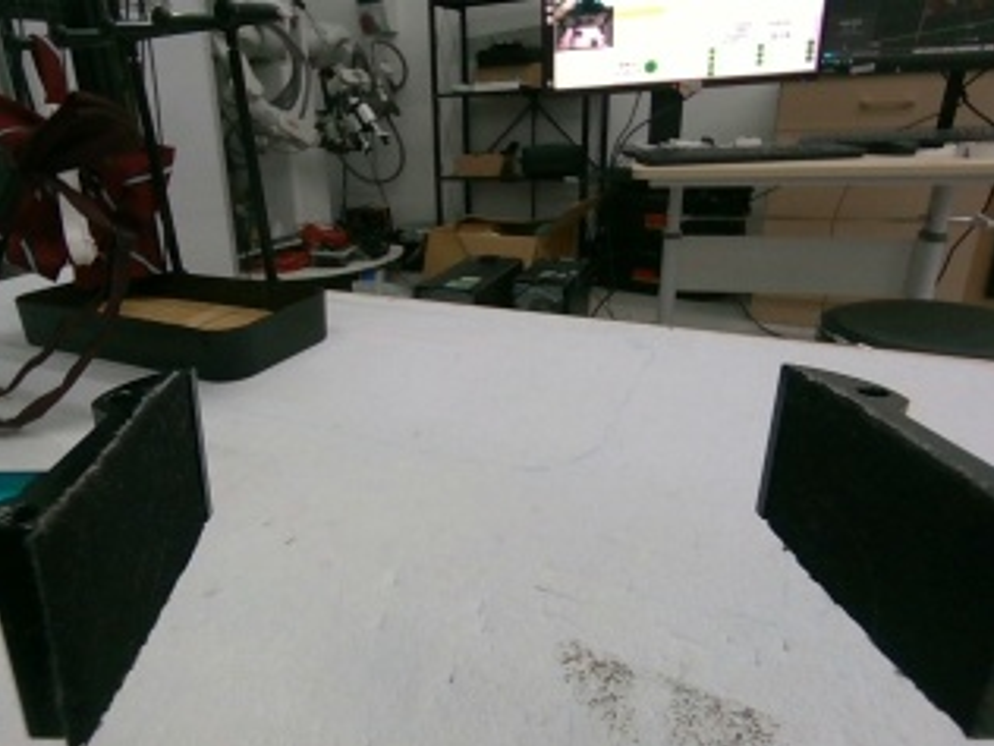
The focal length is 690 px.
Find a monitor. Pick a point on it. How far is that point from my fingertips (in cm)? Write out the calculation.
Where the fingertips would meet: pixel (465, 417), depth ≈ 11.2 cm
Monitor: pixel (627, 42), depth ≈ 155.8 cm
Forward = object depth - fingertip depth = 155.8 - 11.2 = 144.6 cm
Right of the fingertips ≈ 48.6 cm
Down from the fingertips ≈ -77.2 cm
Total distance = sqrt(forward^2 + right^2 + down^2) = sqrt(144.6^2 + 48.6^2 + (-77.2)^2) = 171.0 cm
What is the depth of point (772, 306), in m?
2.48
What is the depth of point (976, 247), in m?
2.02
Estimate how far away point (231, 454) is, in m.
0.29
